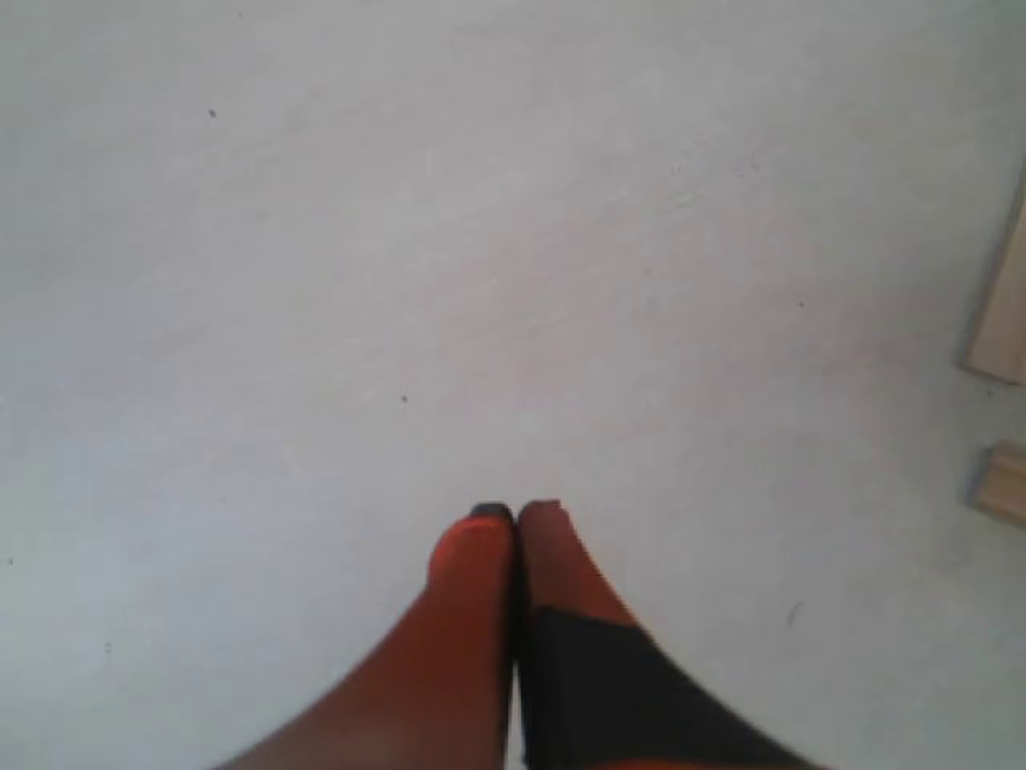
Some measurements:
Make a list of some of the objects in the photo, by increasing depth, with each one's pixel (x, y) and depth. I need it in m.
wooden block: [1001, 490], 0.235 m
wooden block: [997, 348], 0.239 m

